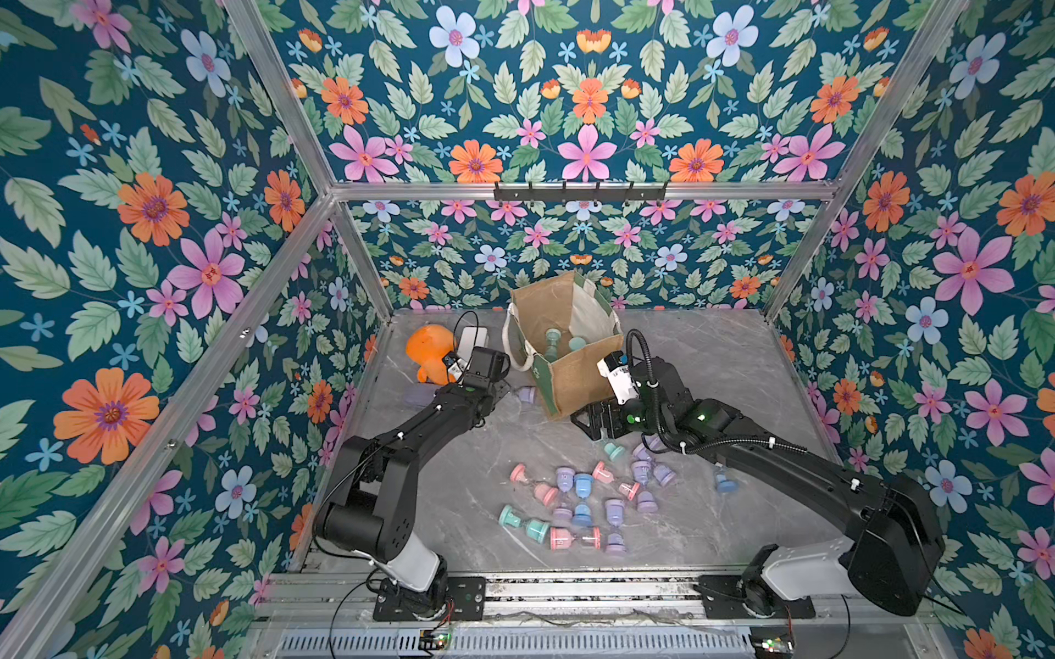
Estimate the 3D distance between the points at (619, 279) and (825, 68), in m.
0.623
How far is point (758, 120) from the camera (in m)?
0.844
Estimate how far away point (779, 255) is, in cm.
111.8
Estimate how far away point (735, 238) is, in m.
1.073
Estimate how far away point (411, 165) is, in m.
0.914
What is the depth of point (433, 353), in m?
1.053
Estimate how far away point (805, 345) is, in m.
1.115
